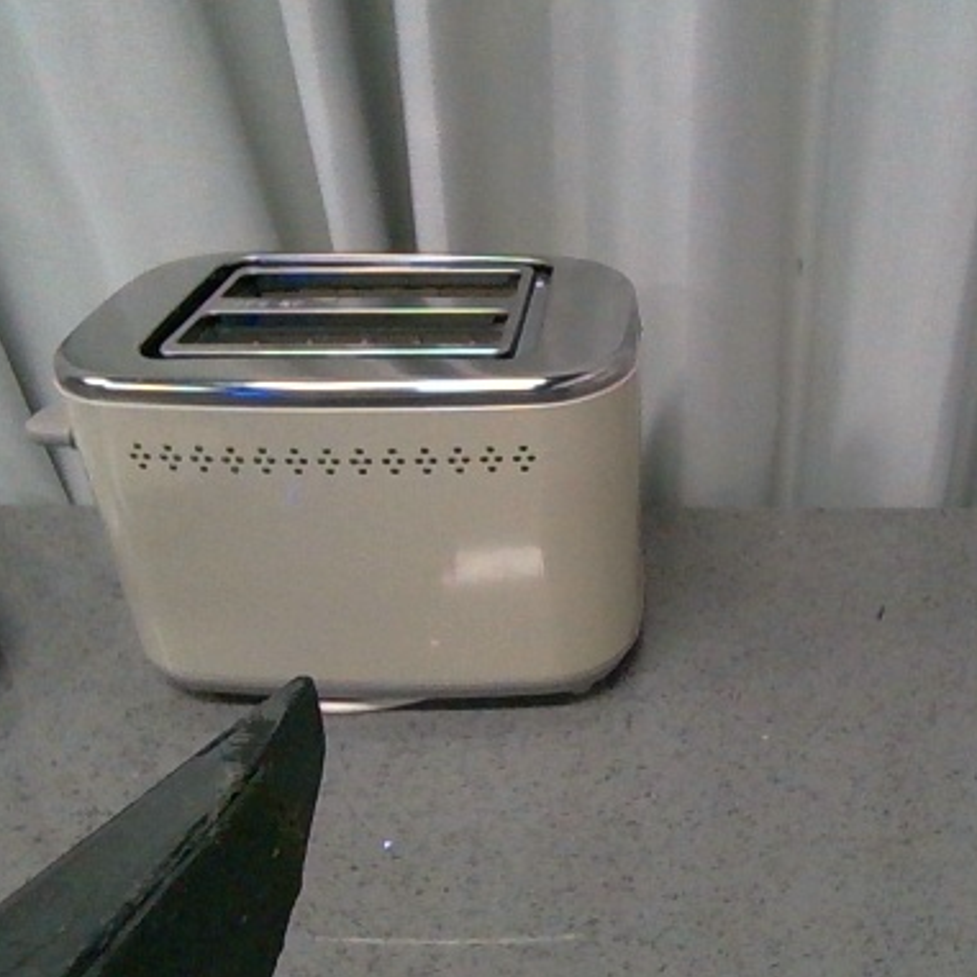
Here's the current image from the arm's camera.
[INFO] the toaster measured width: 0.235 meters
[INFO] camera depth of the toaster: 0.419 meters
